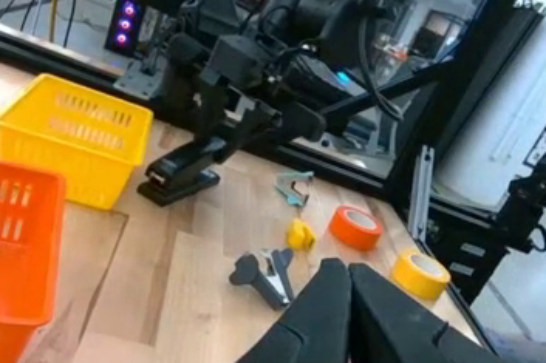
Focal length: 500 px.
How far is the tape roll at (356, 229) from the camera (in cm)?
60.8
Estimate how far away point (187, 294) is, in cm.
38.9
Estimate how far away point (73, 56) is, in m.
0.759
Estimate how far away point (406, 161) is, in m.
0.840
